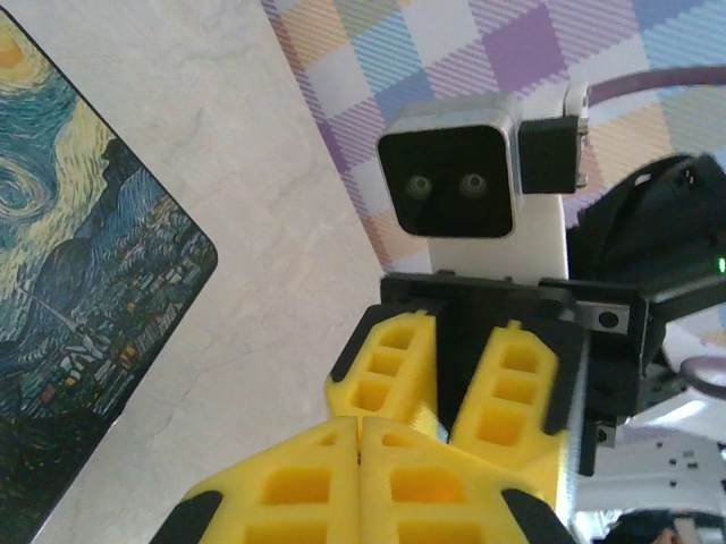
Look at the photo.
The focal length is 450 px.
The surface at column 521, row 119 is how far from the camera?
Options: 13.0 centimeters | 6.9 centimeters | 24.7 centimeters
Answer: 13.0 centimeters
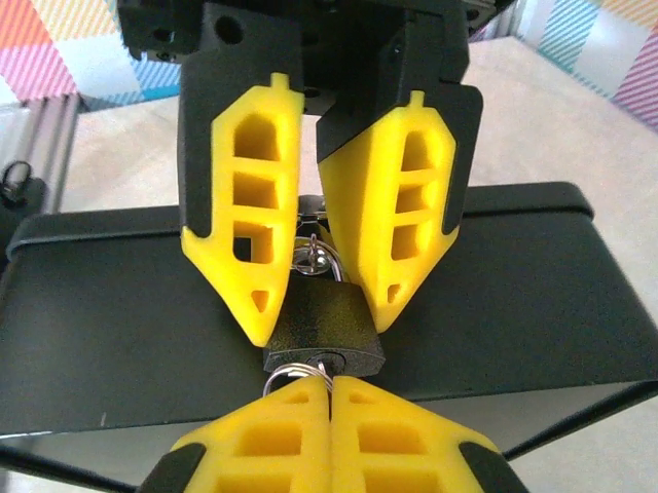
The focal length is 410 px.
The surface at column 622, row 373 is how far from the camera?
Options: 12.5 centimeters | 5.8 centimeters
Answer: 12.5 centimeters
